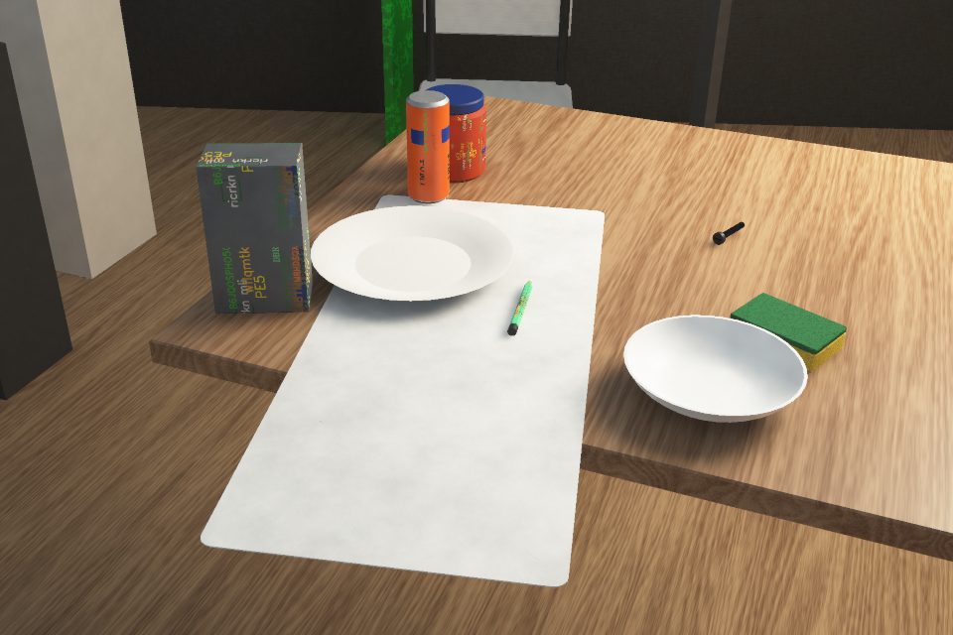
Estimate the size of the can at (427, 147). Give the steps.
Real size ≈ 14.0 cm
Edges: (427, 90), (427, 202)
Apparent size = 202 - 90 = 112 px
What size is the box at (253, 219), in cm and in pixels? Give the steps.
Real size ≈ 17.6 cm
Edges: (248, 143), (260, 312)
Apparent size = √((260 - 248)² + (312 - 143)²) = 169 px
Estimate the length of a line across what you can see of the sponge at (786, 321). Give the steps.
Real size ≈ 10.1 cm
Edges: (753, 298), (834, 354)
Apparent size = √((834 - 753)² + (354 - 298)²) = 98 px
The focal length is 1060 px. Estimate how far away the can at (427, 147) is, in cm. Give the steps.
Depth = focal length · real size / apparent size = 1060 · 14.0 / 112 = 132.5 cm
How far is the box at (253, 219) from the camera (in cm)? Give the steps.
Depth = focal length · real size / apparent size = 1060 · 17.6 / 169 = 110.4 cm
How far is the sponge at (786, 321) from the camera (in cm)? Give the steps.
Depth = focal length · real size / apparent size = 1060 · 10.1 / 98 = 109.2 cm
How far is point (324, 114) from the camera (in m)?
4.136
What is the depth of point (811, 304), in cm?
114.7
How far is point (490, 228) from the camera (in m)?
1.246
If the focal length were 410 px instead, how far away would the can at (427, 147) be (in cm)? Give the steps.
Depth = focal length · real size / apparent size = 410 · 14.0 / 112 = 51.2 cm
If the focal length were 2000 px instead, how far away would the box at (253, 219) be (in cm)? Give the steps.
Depth = focal length · real size / apparent size = 2000 · 17.6 / 169 = 208.3 cm
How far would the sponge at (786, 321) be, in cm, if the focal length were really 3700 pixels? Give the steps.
Depth = focal length · real size / apparent size = 3700 · 10.1 / 98 = 381.3 cm
